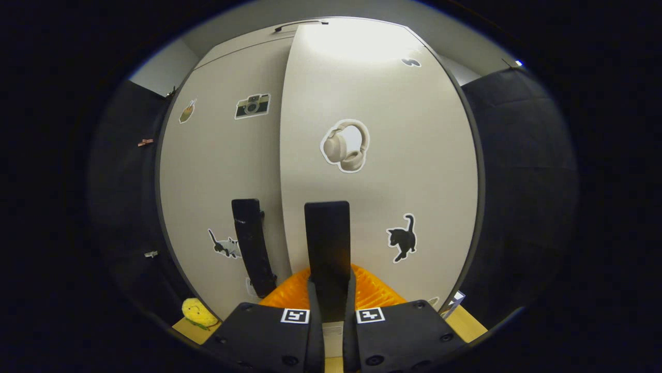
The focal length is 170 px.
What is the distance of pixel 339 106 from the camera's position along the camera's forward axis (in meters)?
0.14

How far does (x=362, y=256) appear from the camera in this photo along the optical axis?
15.3cm

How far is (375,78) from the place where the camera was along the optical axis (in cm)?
13.6

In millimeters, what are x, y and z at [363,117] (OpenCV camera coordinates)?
(30, -78, 140)

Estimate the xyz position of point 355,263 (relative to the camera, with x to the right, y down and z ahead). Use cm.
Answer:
(2.4, 8.4, 15.3)

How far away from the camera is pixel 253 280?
0.15 m

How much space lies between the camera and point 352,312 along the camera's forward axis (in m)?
0.06

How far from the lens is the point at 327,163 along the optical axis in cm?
14.3

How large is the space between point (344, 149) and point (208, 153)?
0.19 metres

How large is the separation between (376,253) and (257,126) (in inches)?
8.64

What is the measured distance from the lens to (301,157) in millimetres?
141

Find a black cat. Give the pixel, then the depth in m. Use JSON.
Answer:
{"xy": [402, 238], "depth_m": 0.151}

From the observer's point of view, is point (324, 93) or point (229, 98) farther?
point (229, 98)

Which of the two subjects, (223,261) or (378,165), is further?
(223,261)

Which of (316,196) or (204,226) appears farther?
(204,226)

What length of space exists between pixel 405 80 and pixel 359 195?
0.531 feet

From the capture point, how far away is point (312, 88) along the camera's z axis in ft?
0.45

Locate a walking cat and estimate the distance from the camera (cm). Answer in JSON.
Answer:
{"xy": [225, 245], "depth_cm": 18.9}

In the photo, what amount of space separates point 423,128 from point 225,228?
278mm
